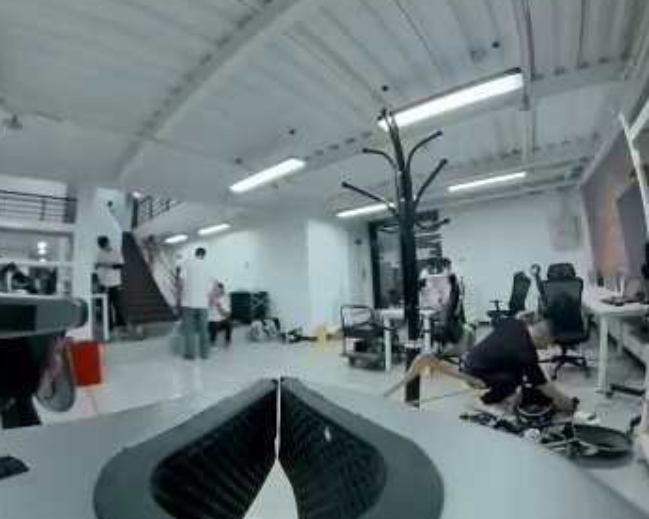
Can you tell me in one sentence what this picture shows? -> It shows a bright, open workspace with several people around, seen from behind a dark gripper in the foreground.
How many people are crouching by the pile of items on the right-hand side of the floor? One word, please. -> One
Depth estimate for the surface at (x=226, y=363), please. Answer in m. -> 3.83 meters
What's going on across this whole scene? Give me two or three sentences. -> This is a large white indoor room with strip lights on the ceiling, a staircase toward the left, and desks and office chairs on the right. A person in dark clothes is crouching over a jumble of items on the floor, while others are standing or sitting farther back. A tall black stand with curved hooks rises near the middle.
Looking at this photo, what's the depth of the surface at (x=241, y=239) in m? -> 5.60 meters
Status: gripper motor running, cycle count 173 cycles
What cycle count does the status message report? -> 173 cycles
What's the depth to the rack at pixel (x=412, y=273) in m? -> 0.91 meters
